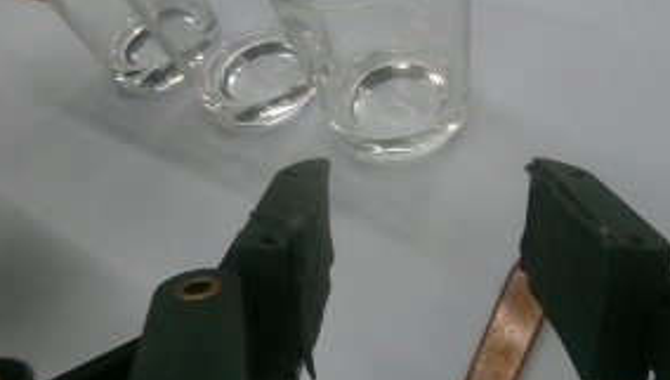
The camera is separated from the spot at column 517, row 86 by 226 mm.
Between the spot at column 201, row 338 and the spot at column 270, row 102, the lens is nearest to the spot at column 201, row 338.
Measured from the camera, the farther of the spot at column 95, row 145 and the spot at column 237, row 38 is the spot at column 95, row 145.
The depth of the spot at column 204, row 22 is 196 mm.
Measured from the camera, the spot at column 557, row 17 is 243 mm away.
